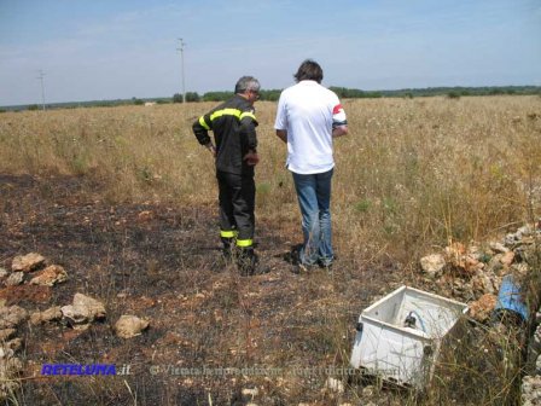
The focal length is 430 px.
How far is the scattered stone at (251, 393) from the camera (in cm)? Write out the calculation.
Edge pixels: (241, 392), (259, 392)
Actual size: about 9.8 cm
Size in pixels = 259 - 241 = 18 px
Depth = focal length * actual size / size in pixels = 430 * 9.8 / 18 = 234.1 cm
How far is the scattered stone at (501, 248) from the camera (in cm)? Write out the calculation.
Edge pixels: (490, 243), (508, 252)
Actual size: about 17.6 cm
Size in pixels = sqrt((508 - 490)^2 + (252 - 243)^2) = 20 px
Depth = focal length * actual size / size in pixels = 430 * 17.6 / 20 = 378.4 cm
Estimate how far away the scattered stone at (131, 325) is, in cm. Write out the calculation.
Edge pixels: (114, 326), (148, 326)
Actual size: about 23.8 cm
Size in pixels = 148 - 114 = 34 px
Depth = focal length * actual size / size in pixels = 430 * 23.8 / 34 = 301.0 cm
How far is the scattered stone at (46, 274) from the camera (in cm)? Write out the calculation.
Edge pixels: (29, 284), (64, 269)
Actual size: about 33.2 cm
Size in pixels = sqrt((64 - 29)^2 + (284 - 269)^2) = 38 px
Depth = focal length * actual size / size in pixels = 430 * 33.2 / 38 = 375.7 cm
